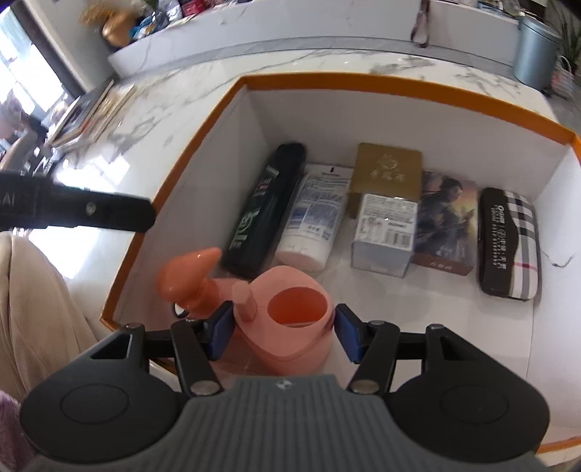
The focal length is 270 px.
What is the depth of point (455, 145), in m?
0.184
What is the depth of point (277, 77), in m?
0.188
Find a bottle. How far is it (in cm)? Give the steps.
Position in the image: (265, 207)
Endpoints: (246, 200), (283, 215)
Size in pixels = sqrt((283 - 246)^2 + (215 - 200)^2) = 40 px
True size ≈ 3.6 cm
Distance from the camera = focal length * true size / size in pixels = 270 * 3.6 / 40 = 24.3 cm
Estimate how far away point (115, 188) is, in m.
0.361
